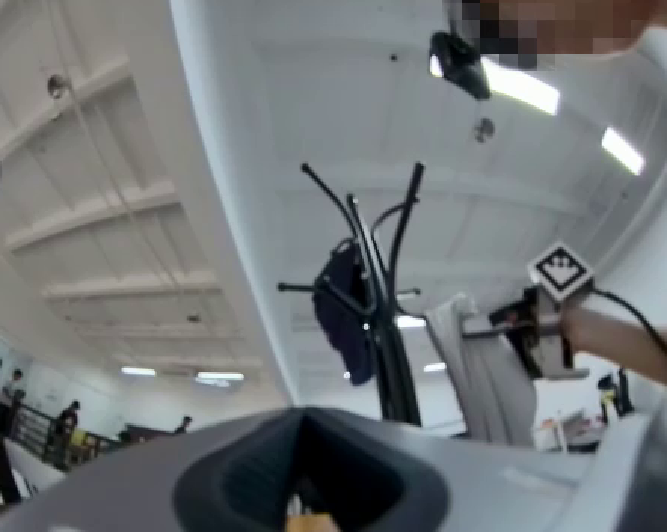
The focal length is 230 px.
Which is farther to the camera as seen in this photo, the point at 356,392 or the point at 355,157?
the point at 356,392

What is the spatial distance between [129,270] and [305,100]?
3.77m

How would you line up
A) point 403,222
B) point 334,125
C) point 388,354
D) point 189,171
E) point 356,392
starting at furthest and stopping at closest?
point 356,392 → point 334,125 → point 189,171 → point 403,222 → point 388,354

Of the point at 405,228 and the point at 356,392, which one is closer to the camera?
the point at 405,228

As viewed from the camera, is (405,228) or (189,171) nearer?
(405,228)

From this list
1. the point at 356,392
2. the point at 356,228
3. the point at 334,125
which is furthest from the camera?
the point at 356,392

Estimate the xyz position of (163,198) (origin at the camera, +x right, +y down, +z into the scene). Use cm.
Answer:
(-200.9, -88.9, 227.6)

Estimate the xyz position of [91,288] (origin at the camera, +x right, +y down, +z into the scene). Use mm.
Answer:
(-4477, 275, 2831)

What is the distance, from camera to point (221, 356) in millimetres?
4638

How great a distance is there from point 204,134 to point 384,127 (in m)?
2.03

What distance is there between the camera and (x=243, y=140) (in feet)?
4.79

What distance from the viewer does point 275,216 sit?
2.67 meters

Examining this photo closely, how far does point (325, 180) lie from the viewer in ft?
8.33

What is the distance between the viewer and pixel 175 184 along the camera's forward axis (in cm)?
86.1

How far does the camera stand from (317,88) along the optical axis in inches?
75.16

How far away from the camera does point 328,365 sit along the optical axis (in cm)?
565.9

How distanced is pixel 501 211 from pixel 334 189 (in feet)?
8.40

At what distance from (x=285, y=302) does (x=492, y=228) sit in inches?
136.50

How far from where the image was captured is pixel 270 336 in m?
2.06

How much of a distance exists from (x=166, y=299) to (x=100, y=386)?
148.96 inches

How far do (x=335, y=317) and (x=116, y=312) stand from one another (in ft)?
17.81

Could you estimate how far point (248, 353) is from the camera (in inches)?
183.62

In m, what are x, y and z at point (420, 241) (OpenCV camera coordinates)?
(1.313, -0.378, 3.425)
